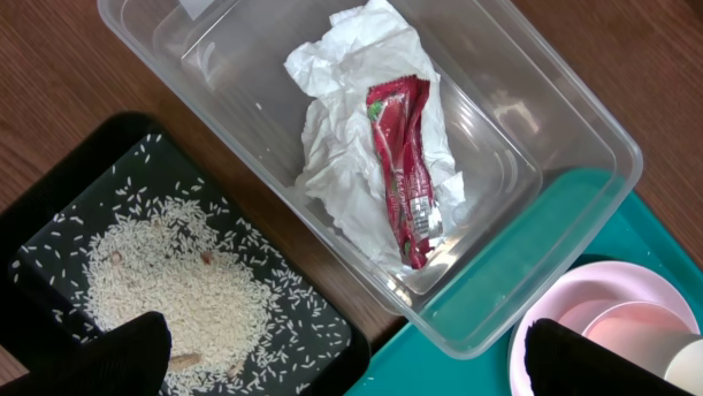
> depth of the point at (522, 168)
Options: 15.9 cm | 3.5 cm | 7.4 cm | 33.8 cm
33.8 cm
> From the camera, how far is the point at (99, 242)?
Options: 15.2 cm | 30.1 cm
30.1 cm
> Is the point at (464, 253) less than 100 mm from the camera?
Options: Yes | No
No
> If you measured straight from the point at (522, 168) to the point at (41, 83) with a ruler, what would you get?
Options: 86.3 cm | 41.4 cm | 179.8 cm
41.4 cm
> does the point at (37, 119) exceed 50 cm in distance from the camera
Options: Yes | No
No
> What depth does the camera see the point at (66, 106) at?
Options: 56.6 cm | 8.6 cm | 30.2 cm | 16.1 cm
30.2 cm
